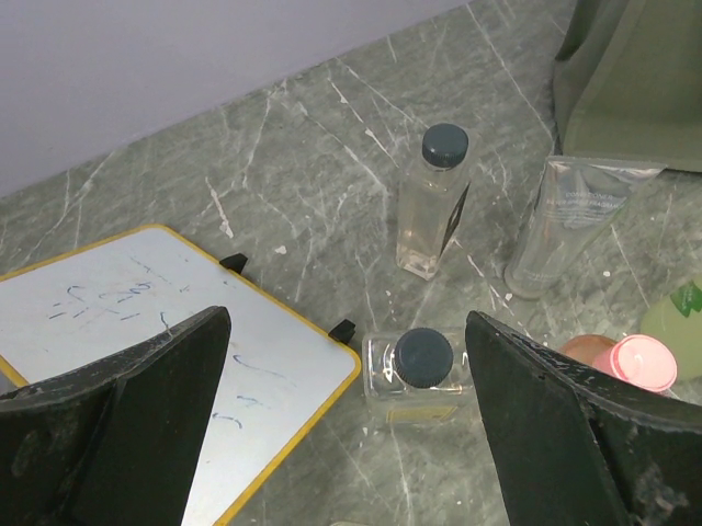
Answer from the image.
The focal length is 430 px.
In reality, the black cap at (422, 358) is 1.4 inches wide.
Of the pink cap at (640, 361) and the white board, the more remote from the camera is the white board.
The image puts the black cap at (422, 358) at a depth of 10.1 inches.
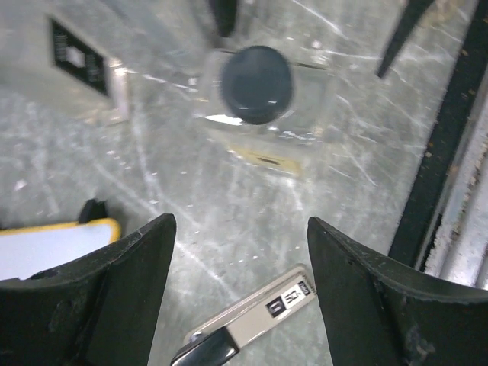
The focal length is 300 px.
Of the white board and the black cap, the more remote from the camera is the white board.
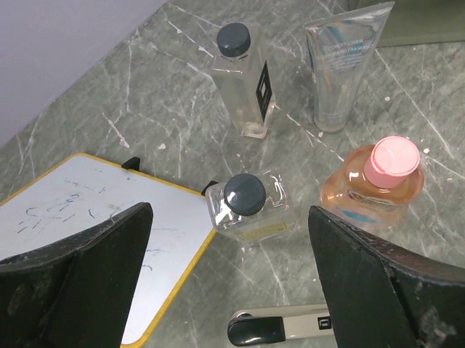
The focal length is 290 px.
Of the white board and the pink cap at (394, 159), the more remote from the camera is the white board.
